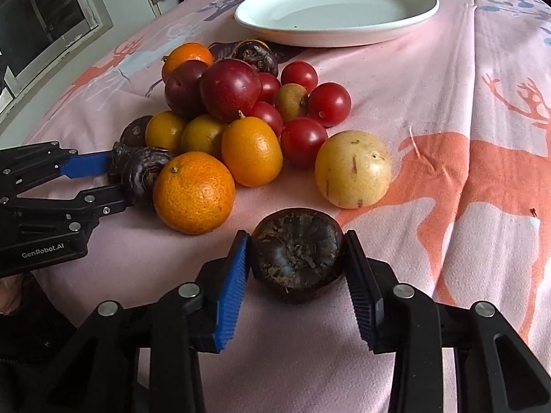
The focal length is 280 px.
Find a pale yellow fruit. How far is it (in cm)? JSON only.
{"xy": [352, 170], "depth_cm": 13.2}
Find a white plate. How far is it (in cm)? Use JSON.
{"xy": [347, 10], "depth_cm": 33.2}
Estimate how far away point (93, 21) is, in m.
1.01
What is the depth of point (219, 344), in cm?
6.1
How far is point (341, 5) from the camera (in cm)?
34.8
